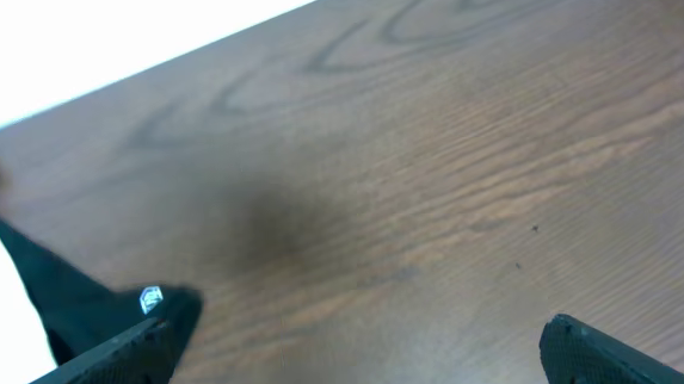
(1) Compute the depth of the point at x=473, y=261 in camera coordinates.
Solution: 31.8 cm
(2) How far does the point at x=473, y=261 sit from the point at x=308, y=202?
Solution: 15.3 cm
(3) Looking at this photo, what's the depth of the point at x=213, y=56?
Solution: 44.6 cm
(4) Between the point at x=633, y=358 and the point at x=373, y=57, what's closest to the camera?
Solution: the point at x=633, y=358
(5) Tell me how far into the scene the point at x=42, y=67 sits, measured from the camera.
Solution: 40.7 cm
(6) What's the distance from my viewpoint to the point at x=308, y=202?
Solution: 35.5 cm
(7) Judge whether the point at x=76, y=138 lies more than 80 cm away from the camera.
Solution: no
